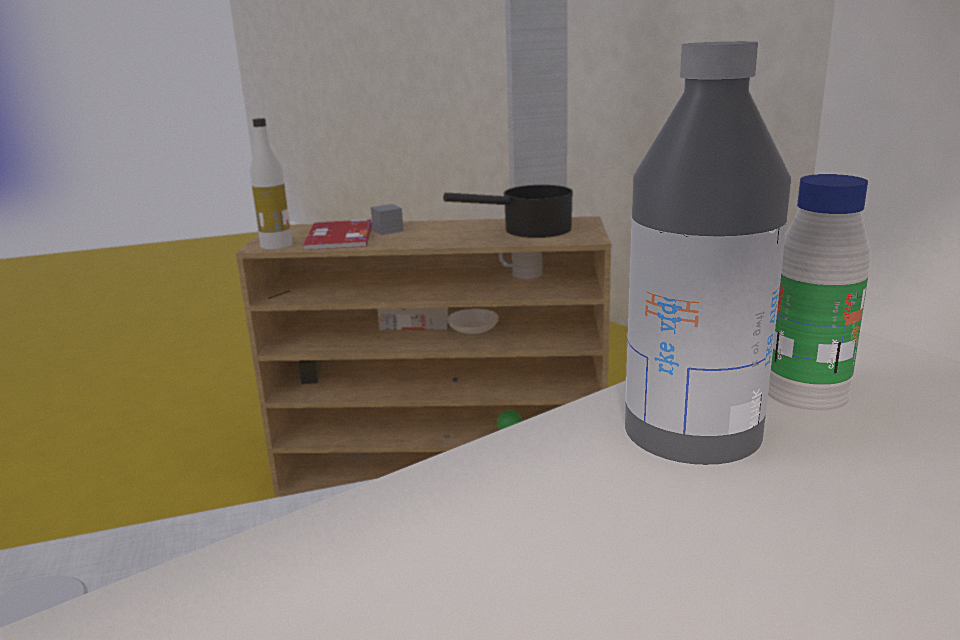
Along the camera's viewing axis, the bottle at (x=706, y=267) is 32 centimeters out.
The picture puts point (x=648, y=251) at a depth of 33 centimeters.
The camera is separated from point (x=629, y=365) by 37 centimeters.
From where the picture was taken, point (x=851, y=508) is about 32 centimeters away.
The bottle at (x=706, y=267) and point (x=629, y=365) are 7 centimeters apart.
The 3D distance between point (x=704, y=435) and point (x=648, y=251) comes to 9 centimeters.
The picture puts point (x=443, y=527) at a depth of 32 centimeters.
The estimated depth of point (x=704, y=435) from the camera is 35 centimeters.
